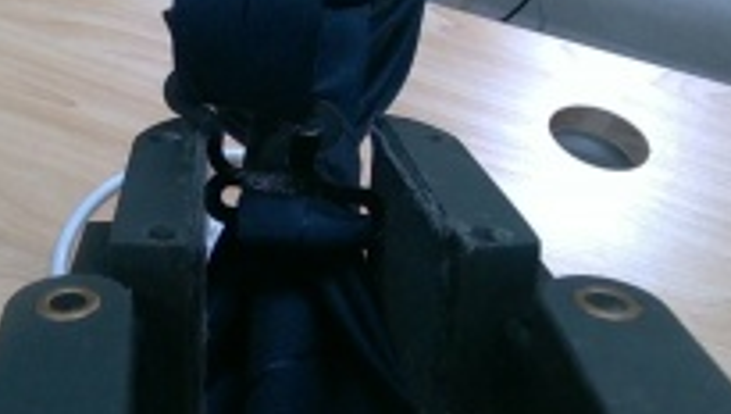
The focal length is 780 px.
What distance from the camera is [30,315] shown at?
0.065 meters

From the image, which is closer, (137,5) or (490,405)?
(490,405)

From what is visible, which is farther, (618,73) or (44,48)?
(618,73)

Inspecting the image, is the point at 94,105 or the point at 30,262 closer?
the point at 30,262

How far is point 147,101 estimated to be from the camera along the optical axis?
373 mm

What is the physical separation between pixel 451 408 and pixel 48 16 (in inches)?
15.53

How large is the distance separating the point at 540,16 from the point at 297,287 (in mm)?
1717

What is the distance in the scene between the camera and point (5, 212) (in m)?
0.310

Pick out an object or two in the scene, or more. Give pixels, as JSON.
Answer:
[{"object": "navy bow tie", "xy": [272, 73]}]

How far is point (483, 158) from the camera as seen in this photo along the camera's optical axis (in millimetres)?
389

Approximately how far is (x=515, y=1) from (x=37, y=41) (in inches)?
56.49

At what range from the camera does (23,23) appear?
399 mm

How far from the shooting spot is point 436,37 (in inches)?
18.00

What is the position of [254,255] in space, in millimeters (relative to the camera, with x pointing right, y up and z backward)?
(-15, -7, -107)

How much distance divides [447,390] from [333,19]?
6.1 cm

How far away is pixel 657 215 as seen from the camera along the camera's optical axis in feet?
1.259

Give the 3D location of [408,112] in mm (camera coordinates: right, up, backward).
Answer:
(21, 49, -403)

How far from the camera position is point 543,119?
1.379ft
